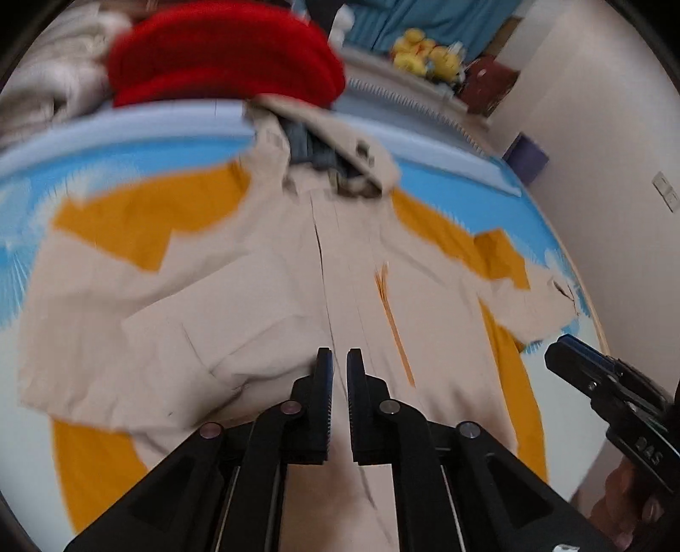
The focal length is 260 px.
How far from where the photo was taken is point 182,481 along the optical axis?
0.05m

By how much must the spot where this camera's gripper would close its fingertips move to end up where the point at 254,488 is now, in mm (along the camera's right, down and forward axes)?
(-19, 12, -84)

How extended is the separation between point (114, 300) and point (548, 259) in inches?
39.03

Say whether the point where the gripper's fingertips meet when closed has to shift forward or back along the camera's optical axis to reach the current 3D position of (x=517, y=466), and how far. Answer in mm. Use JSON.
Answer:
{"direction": "back", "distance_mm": 85}

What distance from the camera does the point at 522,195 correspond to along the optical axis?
0.79 metres

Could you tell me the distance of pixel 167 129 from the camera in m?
0.33

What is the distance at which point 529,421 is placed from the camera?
0.28 metres

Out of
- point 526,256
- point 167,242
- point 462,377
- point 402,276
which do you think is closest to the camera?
point 167,242

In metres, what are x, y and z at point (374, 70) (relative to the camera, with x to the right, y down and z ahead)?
(0.148, -0.893, 0.790)

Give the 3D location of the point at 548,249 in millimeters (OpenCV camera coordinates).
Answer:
(722, -134, 681)

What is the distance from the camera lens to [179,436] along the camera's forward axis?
6.17 inches

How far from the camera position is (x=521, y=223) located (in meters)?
0.67

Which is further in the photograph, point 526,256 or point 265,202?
point 526,256

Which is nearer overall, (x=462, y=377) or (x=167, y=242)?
(x=167, y=242)

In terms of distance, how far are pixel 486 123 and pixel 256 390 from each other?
1.52 metres

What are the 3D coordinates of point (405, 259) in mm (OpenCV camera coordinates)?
(94, -41, 359)

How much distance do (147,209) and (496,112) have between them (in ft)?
5.01

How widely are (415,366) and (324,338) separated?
109 mm

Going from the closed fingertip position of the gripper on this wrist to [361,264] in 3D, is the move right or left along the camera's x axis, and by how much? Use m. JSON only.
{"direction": "right", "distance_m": 0.029}

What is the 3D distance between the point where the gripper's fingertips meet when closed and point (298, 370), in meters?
0.10

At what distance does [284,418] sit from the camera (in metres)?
0.07

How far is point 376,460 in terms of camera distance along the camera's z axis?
6.8 centimetres

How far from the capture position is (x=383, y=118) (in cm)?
68.0

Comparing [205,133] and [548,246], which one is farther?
[548,246]

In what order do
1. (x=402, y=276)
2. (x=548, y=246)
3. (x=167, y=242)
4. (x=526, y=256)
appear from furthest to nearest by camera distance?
1. (x=548, y=246)
2. (x=526, y=256)
3. (x=402, y=276)
4. (x=167, y=242)

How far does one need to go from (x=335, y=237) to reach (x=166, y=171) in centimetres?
27.3

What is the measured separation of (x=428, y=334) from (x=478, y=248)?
261 mm
